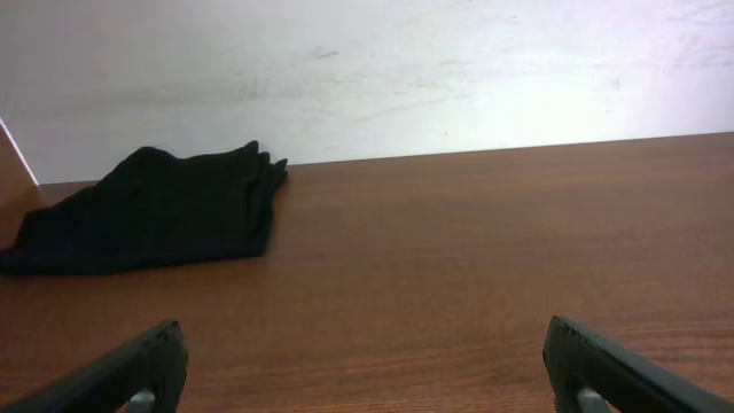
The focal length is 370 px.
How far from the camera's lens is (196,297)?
1.207 feet

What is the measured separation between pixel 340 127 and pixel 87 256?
376 millimetres

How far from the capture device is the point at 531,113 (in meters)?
0.599

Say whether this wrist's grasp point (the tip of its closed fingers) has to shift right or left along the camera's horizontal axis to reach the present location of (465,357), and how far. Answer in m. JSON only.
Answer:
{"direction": "right", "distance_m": 0.075}

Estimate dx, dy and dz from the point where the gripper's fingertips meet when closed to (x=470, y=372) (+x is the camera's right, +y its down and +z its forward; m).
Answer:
(0.077, 0.089, 0.181)

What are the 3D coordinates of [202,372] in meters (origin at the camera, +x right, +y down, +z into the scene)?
(-0.132, 0.130, 0.292)

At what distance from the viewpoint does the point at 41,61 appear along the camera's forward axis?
541 mm

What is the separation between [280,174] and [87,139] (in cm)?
32.8

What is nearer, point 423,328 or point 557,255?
point 423,328

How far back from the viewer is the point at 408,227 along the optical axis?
0.446 meters

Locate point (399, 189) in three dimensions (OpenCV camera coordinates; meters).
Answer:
(0.044, -0.025, 0.530)

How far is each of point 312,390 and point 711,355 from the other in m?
0.296

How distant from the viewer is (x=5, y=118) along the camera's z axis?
1.914 feet

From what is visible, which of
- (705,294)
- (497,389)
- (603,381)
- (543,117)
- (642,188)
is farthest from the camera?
(543,117)

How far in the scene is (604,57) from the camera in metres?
0.559

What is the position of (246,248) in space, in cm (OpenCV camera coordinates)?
(-13.6, 4.5, 41.1)

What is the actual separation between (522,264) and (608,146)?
0.368 meters

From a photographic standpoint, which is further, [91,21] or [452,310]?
[91,21]

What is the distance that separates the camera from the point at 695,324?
29.8 centimetres

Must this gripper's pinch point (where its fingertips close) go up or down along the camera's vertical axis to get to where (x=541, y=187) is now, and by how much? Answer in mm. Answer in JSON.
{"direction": "up", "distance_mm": 61}

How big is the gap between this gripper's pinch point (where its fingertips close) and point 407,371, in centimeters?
20.8

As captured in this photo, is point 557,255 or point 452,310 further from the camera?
point 557,255

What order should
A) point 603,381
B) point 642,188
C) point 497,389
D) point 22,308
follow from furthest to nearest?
point 642,188
point 22,308
point 497,389
point 603,381

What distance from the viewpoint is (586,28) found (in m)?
0.538

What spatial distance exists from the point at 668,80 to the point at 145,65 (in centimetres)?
80.3

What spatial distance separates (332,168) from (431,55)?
23.0 cm

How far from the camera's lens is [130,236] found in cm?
43.6
